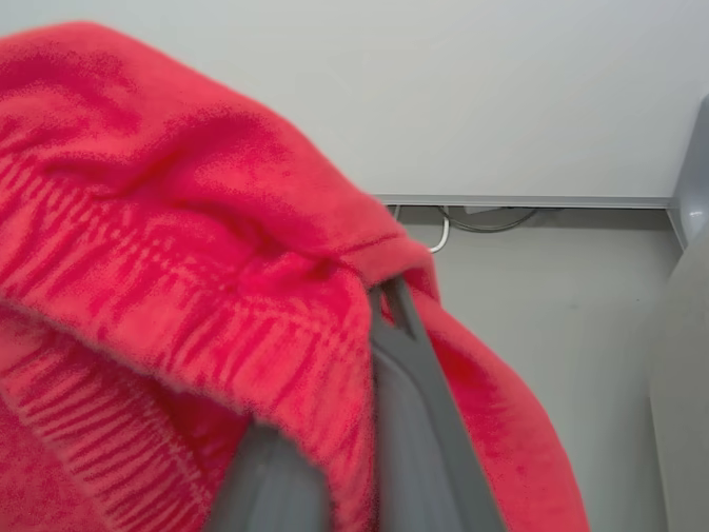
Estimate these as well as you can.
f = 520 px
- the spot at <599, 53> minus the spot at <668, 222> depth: -8 inches
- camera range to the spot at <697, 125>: 23 inches
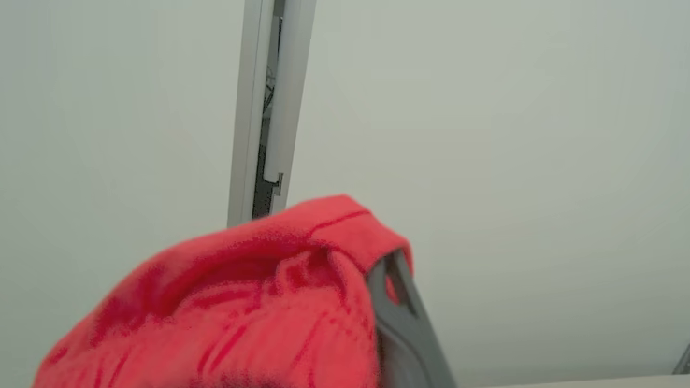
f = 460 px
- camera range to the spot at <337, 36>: 22 inches
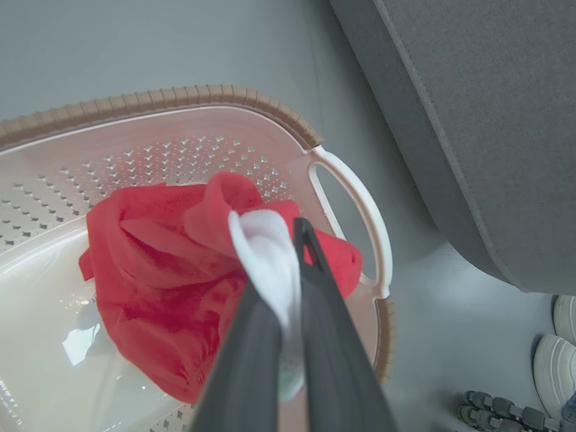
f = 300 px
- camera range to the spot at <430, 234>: 18 inches
